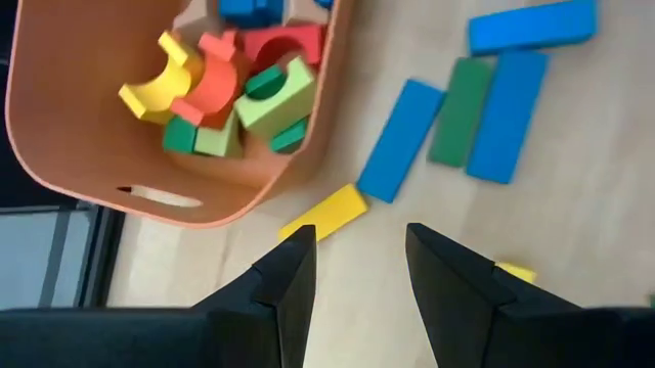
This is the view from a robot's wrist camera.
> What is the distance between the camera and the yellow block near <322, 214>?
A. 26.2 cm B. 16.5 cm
A
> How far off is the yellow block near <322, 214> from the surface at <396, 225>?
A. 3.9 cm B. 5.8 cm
B
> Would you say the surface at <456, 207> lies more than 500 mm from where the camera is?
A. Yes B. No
B
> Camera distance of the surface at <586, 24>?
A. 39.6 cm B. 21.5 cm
B
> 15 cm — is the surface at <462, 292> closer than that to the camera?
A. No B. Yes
B
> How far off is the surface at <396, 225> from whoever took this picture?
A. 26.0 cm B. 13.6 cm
A
